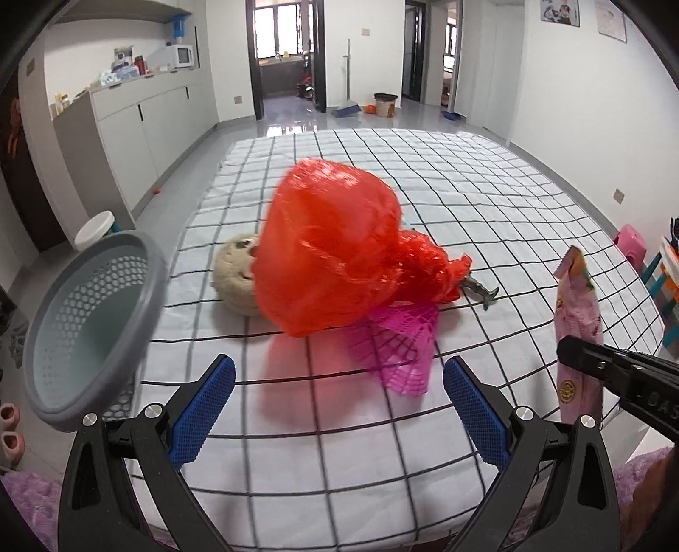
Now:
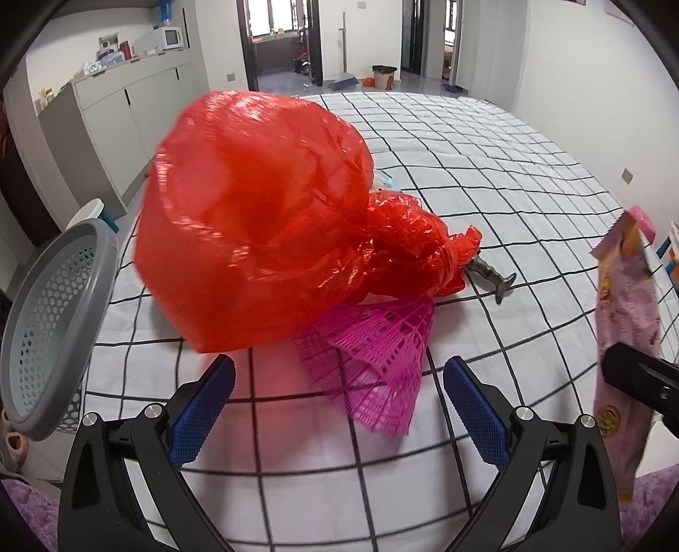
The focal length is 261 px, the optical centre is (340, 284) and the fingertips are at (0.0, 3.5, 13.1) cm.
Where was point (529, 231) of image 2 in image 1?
[512, 255]
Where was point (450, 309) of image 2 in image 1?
[449, 313]
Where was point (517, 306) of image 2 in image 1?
[500, 312]
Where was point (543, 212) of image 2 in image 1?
[525, 239]
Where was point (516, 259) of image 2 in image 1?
[500, 277]
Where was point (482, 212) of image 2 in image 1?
[474, 242]
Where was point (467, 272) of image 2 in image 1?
[461, 287]
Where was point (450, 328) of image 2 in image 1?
[451, 327]
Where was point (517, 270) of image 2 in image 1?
[500, 285]
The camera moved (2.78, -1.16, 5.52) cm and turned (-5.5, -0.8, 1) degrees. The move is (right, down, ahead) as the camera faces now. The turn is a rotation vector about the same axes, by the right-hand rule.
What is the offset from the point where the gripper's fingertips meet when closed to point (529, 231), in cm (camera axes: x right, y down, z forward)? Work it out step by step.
Match in image 1: (512, 255)
Lens distortion: too large to triangulate
Depth ≈ 18.7 cm
Right of the camera ≈ 17.2 cm
Down from the camera ≈ -4.8 cm
Offset = (right, down, depth) - fingertips = (17.2, -4.8, 18.7) - (0.0, 3.5, 13.1) = (17.2, -8.3, 5.6) cm
Between the fingers? no
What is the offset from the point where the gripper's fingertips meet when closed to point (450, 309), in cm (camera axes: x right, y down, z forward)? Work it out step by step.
Match in image 1: (449, 313)
Lens distortion: small
Corrected for the turn = (449, 313) rotated by (5.5, 0.8, -1) degrees = (453, 286)
Shift in y = 286 - 309 = -23 px
Pixels from centre = 286 - 284 = 2 px
Depth = (focal length · move down - pixels from centre · move ahead) / shift = (261 · (-1.16) - 2 · 5.52) / (-23) = (-302.76 - 11.04) / (-23) = -313.8 / (-23) = 13.6 cm
Right of the camera ≈ 6.2 cm
Down from the camera ≈ 1.4 cm
Offset = (right, down, depth) - fingertips = (6.2, 1.4, 13.6) - (0.0, 3.5, 13.1) = (6.2, -2.1, 0.5) cm
Between the fingers? no
